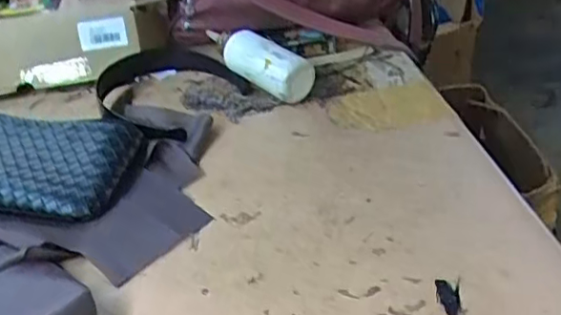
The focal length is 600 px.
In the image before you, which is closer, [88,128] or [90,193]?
[90,193]

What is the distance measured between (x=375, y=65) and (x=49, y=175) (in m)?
0.33

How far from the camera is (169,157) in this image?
0.52 meters

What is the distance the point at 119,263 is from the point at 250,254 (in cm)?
9.4

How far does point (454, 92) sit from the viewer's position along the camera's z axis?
125.6cm

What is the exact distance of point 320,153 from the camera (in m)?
0.52

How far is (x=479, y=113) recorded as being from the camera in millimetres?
1247

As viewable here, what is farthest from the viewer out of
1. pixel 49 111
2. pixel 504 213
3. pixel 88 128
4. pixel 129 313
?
pixel 49 111

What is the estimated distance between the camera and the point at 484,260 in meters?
0.41

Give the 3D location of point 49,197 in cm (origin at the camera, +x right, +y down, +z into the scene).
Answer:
(-18.1, 3.1, 46.8)

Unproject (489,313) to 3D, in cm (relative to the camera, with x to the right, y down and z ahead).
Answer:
(13.1, 9.8, 37.5)

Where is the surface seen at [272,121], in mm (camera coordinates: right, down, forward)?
(-8, -33, 559)

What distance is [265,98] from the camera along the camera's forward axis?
23.08 inches

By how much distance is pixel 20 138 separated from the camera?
0.52 m

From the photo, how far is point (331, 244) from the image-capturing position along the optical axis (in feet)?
1.43

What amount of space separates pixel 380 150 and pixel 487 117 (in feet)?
2.63

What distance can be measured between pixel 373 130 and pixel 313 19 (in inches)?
5.64

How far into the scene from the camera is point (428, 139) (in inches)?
20.34

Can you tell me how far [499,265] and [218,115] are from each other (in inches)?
11.37

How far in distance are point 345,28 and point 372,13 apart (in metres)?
0.10

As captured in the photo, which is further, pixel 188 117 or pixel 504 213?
pixel 188 117

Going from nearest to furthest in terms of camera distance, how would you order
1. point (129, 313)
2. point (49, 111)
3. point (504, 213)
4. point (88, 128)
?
1. point (129, 313)
2. point (504, 213)
3. point (88, 128)
4. point (49, 111)
